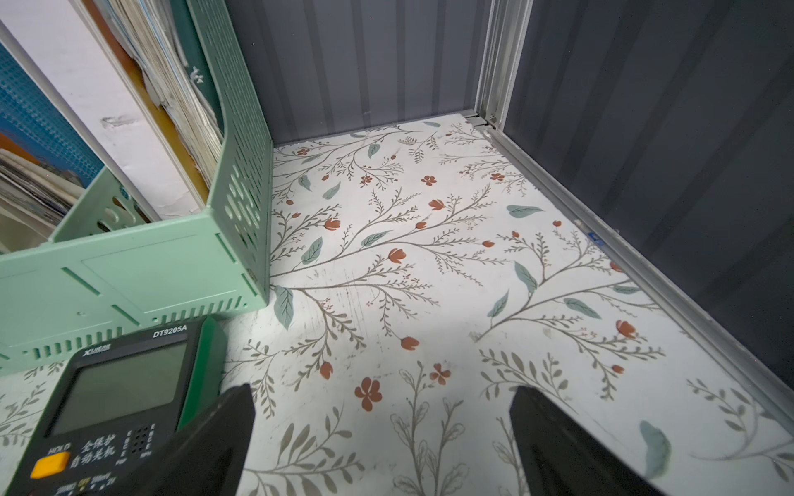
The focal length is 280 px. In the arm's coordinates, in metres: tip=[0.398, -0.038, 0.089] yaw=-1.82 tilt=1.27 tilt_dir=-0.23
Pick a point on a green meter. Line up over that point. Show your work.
Green meter: at (116, 408)
Going straight down, the gripper lands at: (395, 462)
Error right in the image: about -0.160 m
Error up in the image: about 0.019 m
Image right, in the arm's axes = (cos(yaw), sin(yaw)) = (cos(-1.82), sin(-1.82)) = (-0.247, -0.969)
Image up, in the arm's axes = (-sin(yaw), cos(yaw)) = (0.969, -0.247)
Move = error right * image right + error up * image up = -0.160 * (-0.247, -0.969) + 0.019 * (0.969, -0.247) = (0.058, 0.150) m
New position = tip + move = (0.398, -0.038) + (0.058, 0.150) = (0.456, 0.112) m
Length of the move = sqrt(0.058^2 + 0.150^2) = 0.161 m
Lined up before the move (within 0.02 m)? 0.161 >= 0.02, so no
